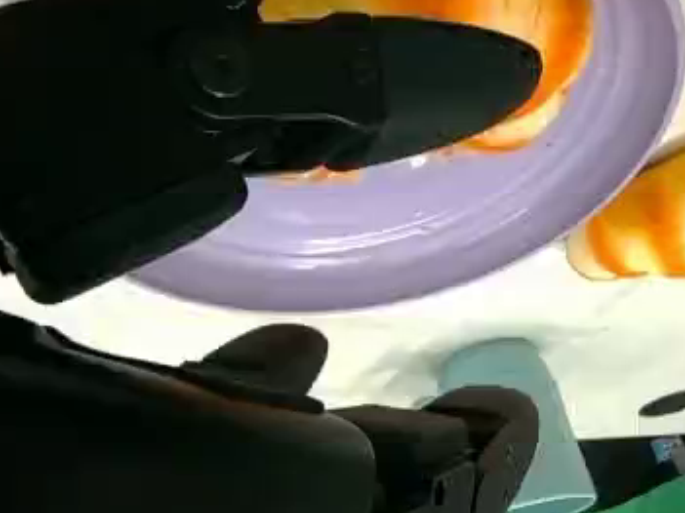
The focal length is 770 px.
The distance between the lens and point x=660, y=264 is 30.4 centimetres.
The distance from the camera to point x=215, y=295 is 28.5 centimetres.
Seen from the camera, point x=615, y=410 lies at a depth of 60.8 centimetres.
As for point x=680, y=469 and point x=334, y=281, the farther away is point x=680, y=469.
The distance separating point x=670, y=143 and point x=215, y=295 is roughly 18.6 centimetres.
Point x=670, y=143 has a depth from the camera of 29.6 centimetres.
